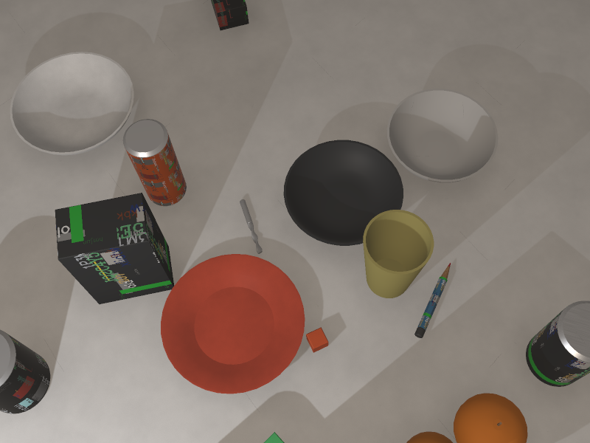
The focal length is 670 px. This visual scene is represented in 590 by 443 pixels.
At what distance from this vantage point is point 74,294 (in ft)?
2.756

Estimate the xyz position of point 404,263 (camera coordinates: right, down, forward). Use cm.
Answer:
(13.7, 5.3, 83.4)

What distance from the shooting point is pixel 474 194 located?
88.5 centimetres

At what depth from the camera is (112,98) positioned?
3.146ft

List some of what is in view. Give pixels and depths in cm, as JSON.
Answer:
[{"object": "can", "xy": [562, 347], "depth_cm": 68.1}, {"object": "bowl", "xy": [341, 190], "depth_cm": 88.8}, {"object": "cup", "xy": [395, 251], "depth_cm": 82.6}, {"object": "plate", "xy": [232, 323], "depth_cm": 81.4}]

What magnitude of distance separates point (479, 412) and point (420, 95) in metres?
0.426

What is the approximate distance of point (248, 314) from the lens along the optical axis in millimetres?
818

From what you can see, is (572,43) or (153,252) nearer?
(153,252)

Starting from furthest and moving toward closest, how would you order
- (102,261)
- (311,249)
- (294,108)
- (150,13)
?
(150,13) → (294,108) → (311,249) → (102,261)

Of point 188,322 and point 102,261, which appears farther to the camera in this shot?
point 188,322

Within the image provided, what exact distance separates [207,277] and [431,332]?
0.283 m

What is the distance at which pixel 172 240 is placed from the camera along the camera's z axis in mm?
868

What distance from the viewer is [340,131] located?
93.3 cm

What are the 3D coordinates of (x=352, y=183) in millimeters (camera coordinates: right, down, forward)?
(77, -51, 893)

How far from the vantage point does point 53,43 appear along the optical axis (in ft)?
3.325

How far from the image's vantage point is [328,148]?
885 millimetres

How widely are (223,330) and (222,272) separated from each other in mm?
72

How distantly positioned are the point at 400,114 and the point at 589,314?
1.192ft
